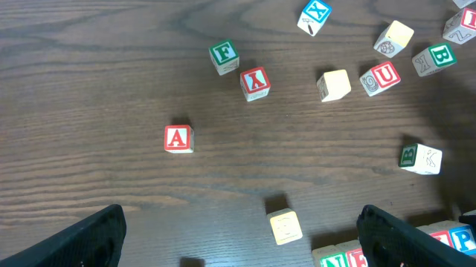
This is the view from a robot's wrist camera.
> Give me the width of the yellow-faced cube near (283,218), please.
~1.2 inches
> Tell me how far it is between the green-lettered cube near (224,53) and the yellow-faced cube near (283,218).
~8.5 inches
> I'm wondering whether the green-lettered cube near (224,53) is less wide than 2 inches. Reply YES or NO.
YES
